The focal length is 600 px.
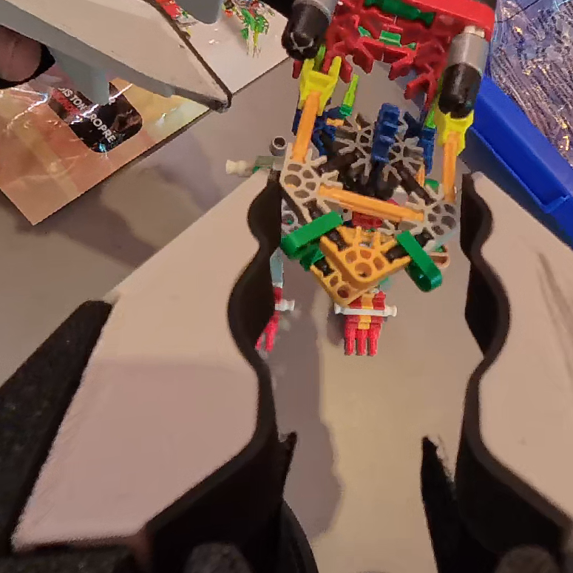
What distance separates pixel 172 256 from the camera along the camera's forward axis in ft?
0.356

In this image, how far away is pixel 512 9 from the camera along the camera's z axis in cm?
32.8

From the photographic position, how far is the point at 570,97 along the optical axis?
32.9 cm

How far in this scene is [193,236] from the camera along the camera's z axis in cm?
11.3

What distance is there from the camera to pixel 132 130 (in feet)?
1.120

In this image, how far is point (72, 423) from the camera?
0.264ft
